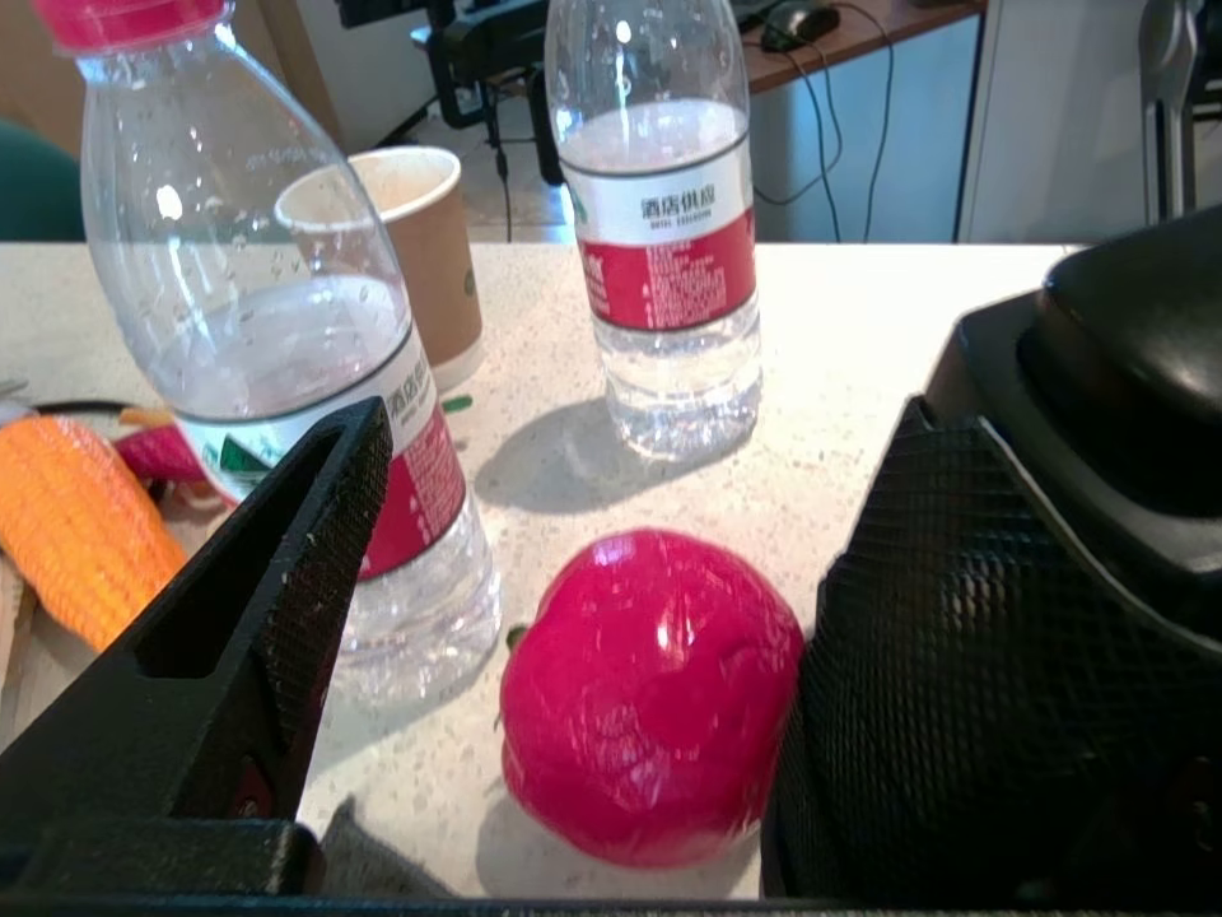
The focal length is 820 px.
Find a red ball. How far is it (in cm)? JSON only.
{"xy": [653, 660], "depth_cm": 18.3}
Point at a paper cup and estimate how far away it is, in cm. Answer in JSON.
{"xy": [404, 173], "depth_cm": 37.1}
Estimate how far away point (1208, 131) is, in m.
1.105
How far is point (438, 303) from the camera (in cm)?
36.4
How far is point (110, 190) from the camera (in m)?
0.163
